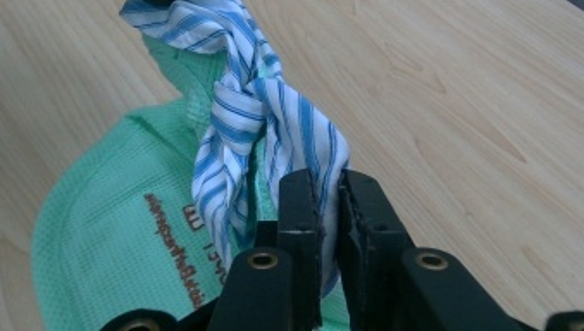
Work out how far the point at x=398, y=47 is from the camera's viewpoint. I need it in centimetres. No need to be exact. 29 cm
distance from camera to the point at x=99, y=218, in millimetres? 198 mm
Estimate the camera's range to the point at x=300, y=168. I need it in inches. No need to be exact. 4 in
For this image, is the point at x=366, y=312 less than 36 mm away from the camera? No
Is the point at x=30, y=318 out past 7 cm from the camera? Yes
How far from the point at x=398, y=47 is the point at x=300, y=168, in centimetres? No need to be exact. 23 cm
